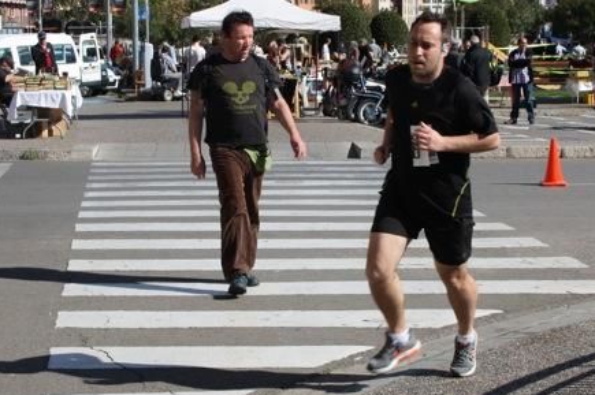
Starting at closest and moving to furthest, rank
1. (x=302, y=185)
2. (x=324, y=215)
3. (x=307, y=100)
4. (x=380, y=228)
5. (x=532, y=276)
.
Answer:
(x=380, y=228)
(x=532, y=276)
(x=324, y=215)
(x=302, y=185)
(x=307, y=100)

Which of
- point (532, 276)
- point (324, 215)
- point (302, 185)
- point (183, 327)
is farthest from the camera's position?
point (302, 185)

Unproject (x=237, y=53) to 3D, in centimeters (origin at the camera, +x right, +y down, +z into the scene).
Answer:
(-41, -98, 906)

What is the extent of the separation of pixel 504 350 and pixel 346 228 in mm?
5324

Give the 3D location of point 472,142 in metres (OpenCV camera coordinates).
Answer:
(0.87, -0.27, 6.58)

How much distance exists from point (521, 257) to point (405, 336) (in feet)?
13.5

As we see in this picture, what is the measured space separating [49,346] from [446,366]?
7.81 ft

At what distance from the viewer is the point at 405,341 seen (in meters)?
6.98

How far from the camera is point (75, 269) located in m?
10.3

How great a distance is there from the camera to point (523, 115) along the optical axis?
31.4m

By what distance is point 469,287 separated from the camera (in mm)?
6787

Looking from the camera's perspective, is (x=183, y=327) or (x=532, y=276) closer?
(x=183, y=327)

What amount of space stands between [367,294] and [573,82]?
30.1 metres

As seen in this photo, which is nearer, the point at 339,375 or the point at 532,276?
the point at 339,375

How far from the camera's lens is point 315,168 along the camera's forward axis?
1897 centimetres

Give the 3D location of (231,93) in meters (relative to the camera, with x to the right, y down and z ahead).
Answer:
(-0.45, -0.71, 9.09)

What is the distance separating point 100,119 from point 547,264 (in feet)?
65.4

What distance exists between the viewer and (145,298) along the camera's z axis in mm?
9237

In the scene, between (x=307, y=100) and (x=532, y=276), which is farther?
(x=307, y=100)

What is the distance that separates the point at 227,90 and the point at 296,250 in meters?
2.51

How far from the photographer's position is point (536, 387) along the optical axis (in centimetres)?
647

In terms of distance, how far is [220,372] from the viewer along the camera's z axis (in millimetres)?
7233

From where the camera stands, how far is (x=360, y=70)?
28378mm
